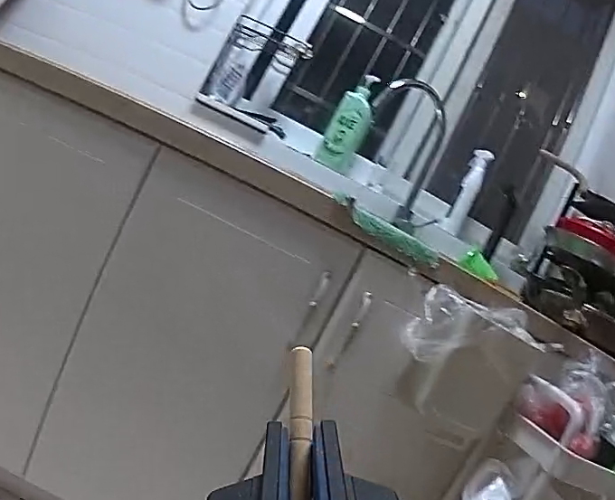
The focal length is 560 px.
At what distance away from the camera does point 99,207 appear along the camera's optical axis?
87.0 cm

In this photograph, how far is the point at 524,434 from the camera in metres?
0.815

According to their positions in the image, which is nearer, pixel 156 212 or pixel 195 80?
pixel 156 212

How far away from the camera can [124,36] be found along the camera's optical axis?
1.361m

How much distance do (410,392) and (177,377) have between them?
1.276 feet

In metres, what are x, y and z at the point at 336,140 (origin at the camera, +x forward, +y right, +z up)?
(1.478, 0.079, 0.294)

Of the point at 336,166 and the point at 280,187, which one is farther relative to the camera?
the point at 336,166

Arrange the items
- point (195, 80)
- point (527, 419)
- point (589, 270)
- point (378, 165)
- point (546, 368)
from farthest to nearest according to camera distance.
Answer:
point (378, 165) → point (195, 80) → point (589, 270) → point (546, 368) → point (527, 419)

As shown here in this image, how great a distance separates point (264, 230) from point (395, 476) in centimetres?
49.3

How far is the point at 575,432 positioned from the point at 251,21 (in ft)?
4.189

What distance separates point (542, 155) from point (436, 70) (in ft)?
1.325

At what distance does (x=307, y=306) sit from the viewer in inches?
36.05

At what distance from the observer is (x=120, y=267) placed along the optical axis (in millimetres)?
883

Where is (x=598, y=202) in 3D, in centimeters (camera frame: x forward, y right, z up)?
(132.8, 76.4, 13.9)

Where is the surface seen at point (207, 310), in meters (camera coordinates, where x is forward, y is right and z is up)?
(0.903, -0.164, -0.098)

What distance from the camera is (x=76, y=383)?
2.935 ft

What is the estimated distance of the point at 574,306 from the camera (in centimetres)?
104.5

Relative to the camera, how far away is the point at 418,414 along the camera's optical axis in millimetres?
926

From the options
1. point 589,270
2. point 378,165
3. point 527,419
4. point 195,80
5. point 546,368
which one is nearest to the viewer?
point 527,419

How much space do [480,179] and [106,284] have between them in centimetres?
107.8

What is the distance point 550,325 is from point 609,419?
214 millimetres

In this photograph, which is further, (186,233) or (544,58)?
(544,58)

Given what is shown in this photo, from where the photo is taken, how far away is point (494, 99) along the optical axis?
5.313ft
